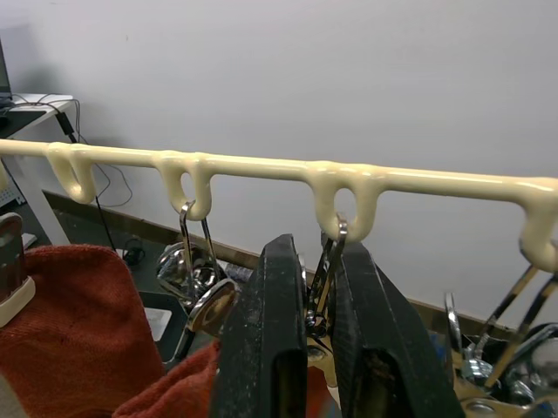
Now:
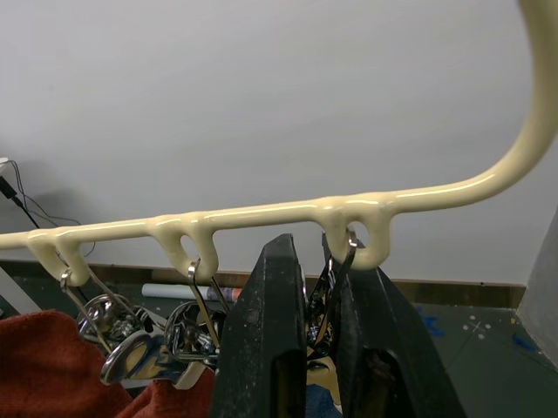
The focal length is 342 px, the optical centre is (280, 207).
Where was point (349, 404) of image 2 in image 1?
on the gripper
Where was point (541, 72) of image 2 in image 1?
out of view
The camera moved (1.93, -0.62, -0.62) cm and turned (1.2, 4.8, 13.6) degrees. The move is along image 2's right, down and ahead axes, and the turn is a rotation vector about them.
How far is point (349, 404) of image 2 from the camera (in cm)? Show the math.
Same point in image 1: it moves with the camera, so can't triangulate
Depth by eye ≈ 6.8 cm
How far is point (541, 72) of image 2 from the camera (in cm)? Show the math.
Same point in image 1: out of view, so can't triangulate
Depth by eye ≈ 6.1 cm
